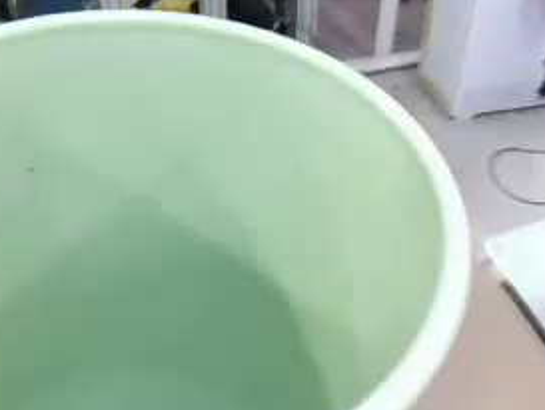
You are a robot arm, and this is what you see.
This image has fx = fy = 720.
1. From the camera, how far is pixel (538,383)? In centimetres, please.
41.5 cm
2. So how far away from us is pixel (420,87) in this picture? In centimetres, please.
230.2 cm
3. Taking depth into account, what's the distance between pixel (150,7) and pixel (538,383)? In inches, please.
75.9 in
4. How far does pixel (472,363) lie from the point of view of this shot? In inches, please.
16.7 in
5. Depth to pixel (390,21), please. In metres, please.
2.307 m
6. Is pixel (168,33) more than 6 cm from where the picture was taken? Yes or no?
yes
